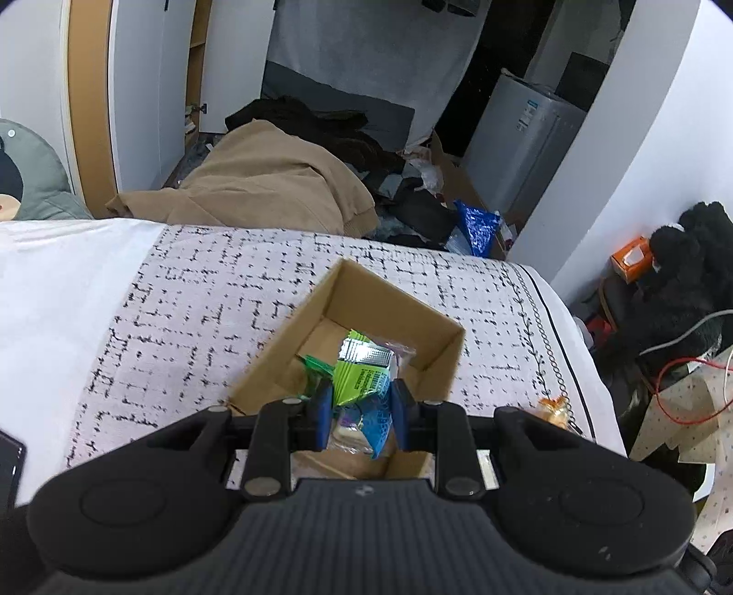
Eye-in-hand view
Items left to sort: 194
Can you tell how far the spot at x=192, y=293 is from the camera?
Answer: Roughly 0.389 metres.
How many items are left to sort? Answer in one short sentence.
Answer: There are 194 items left to sort.
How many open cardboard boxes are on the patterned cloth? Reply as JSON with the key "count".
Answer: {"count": 1}
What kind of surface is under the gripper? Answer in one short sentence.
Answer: It is a surface covered with a white cloth that has a small dark floral pattern.
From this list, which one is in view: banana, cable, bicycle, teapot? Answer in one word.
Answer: Cable
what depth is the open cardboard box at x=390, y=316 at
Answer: Roughly 0.371 metres.
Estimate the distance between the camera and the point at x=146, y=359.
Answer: Roughly 0.315 metres.
